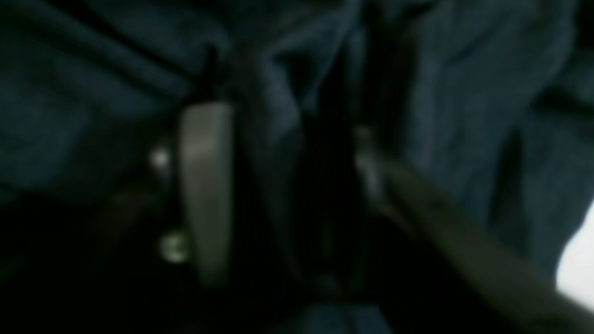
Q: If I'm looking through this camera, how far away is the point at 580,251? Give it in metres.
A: Roughly 0.141 metres
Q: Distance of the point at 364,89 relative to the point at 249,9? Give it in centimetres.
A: Roughly 3.5 centimetres
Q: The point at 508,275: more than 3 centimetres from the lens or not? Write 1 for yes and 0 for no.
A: 1
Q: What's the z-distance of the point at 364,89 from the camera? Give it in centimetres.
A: Roughly 11.1 centimetres
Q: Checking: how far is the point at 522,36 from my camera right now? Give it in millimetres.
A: Roughly 118 millimetres
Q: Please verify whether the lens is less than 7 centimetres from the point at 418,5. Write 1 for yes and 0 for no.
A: 0
